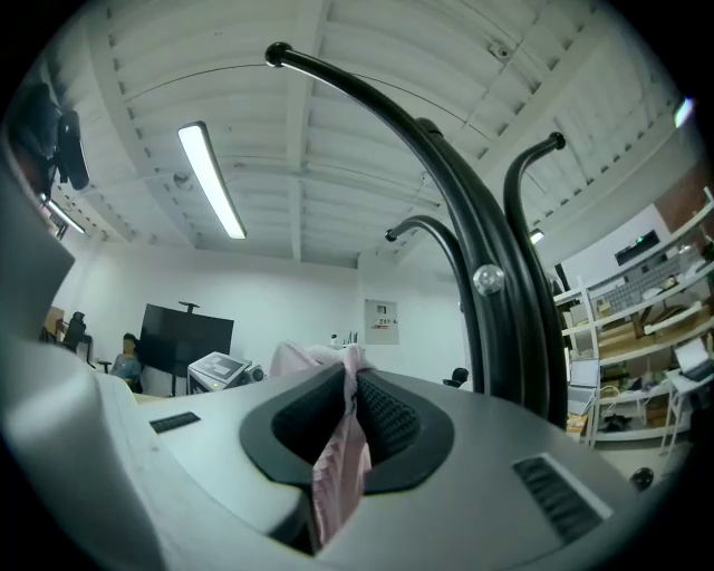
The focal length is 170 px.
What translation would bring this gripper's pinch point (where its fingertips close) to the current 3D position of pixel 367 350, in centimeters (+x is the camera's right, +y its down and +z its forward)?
(14.2, 73.2, 180.9)

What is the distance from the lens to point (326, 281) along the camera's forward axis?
230.7 cm

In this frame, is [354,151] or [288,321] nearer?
[354,151]

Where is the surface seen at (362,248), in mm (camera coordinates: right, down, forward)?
(81, -512, 2335)

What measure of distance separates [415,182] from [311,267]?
167.5 centimetres

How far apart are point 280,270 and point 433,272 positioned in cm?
244.0

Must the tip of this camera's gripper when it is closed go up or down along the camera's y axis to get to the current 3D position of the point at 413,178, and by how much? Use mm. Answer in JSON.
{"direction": "up", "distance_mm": 990}

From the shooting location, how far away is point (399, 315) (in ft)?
7.134

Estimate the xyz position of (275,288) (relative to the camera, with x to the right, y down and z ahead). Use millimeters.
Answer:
(-1069, 50, 2096)

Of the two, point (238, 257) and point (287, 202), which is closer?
point (287, 202)

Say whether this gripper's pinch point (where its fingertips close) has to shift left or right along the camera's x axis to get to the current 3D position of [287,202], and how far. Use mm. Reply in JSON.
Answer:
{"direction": "left", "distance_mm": 709}

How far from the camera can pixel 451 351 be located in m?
2.296

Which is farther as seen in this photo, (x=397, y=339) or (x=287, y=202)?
(x=397, y=339)

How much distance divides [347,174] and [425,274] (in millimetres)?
1978

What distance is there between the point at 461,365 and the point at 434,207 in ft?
7.756

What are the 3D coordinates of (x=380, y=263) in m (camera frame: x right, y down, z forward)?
(0.356, -0.299, 2.396)

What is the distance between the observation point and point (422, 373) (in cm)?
199.6

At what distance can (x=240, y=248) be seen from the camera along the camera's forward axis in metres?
2.155

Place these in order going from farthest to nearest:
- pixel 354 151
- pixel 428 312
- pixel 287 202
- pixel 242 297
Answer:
pixel 428 312
pixel 242 297
pixel 287 202
pixel 354 151

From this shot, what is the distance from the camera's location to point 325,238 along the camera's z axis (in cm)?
214.8

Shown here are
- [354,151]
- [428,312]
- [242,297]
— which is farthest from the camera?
[428,312]

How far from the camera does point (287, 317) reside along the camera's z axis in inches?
78.75

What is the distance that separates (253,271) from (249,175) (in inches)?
49.58

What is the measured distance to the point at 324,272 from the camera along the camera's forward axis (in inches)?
92.50

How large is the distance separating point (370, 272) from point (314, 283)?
0.791 metres

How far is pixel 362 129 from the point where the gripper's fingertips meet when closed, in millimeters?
1429

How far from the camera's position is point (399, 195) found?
1483 millimetres
